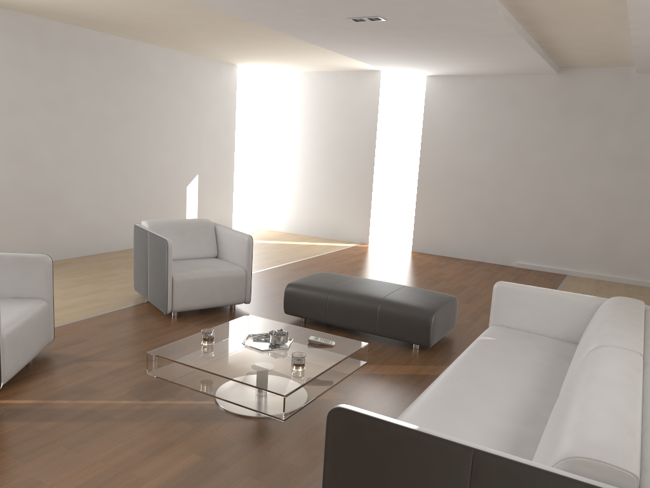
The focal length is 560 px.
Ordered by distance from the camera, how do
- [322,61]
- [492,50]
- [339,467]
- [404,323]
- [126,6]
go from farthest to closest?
[322,61]
[492,50]
[126,6]
[404,323]
[339,467]

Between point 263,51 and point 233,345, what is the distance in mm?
5007

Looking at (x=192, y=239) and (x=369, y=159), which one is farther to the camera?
(x=369, y=159)

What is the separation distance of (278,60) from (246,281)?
4.17 meters

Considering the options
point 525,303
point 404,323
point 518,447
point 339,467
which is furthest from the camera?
point 404,323

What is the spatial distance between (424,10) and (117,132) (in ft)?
13.8

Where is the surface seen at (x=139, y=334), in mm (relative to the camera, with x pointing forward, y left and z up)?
(4164, 1369, -669)

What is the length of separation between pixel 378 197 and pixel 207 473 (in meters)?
6.64

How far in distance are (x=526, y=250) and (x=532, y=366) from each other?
487 centimetres

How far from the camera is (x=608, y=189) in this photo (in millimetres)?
6948

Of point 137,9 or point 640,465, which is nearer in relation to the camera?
point 640,465

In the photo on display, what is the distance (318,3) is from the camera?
4268 millimetres

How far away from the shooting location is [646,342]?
2.57 meters

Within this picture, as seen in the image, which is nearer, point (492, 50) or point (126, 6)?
point (126, 6)

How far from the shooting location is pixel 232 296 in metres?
4.79

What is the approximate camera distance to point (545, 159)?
23.8 ft

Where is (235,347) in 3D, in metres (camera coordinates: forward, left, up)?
(3.18, 0.51, -0.59)

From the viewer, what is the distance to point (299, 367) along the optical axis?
2903 millimetres

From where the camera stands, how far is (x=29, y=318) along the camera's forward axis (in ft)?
10.9

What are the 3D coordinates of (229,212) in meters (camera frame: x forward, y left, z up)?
(8.94, 1.52, 0.50)

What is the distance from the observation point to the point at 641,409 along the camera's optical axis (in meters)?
1.77

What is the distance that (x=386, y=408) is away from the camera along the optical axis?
126 inches

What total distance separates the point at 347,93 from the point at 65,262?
466 cm
